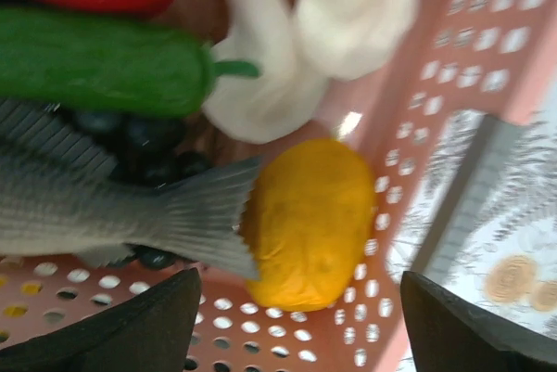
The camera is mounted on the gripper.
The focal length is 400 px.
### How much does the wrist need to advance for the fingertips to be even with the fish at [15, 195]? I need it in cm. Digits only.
2.9

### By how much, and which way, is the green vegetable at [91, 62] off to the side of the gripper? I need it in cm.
6.7 left

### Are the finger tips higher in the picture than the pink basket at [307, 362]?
yes

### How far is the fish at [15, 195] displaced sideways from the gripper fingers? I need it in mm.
114 left

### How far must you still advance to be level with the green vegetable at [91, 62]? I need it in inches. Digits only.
1.6

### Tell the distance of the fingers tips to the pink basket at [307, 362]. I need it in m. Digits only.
0.068

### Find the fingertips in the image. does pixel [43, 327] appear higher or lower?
lower

